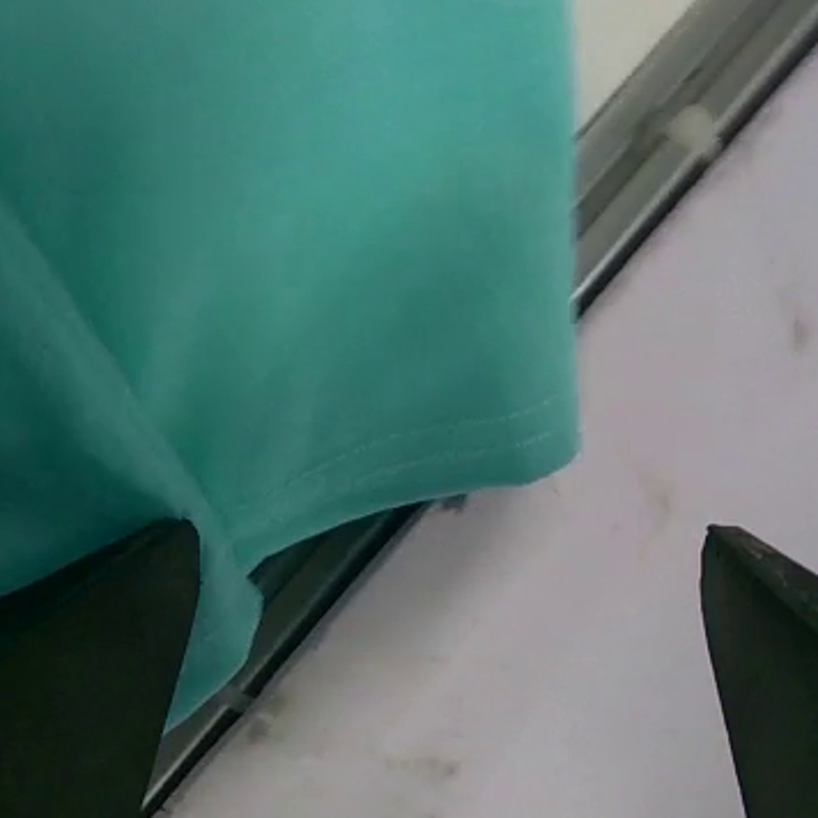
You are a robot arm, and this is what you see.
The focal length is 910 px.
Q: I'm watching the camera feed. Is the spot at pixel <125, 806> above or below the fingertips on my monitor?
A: below
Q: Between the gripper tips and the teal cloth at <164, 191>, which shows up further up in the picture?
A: the teal cloth at <164, 191>
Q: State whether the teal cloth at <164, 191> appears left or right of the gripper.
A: left
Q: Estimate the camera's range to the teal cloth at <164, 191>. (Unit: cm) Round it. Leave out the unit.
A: 13
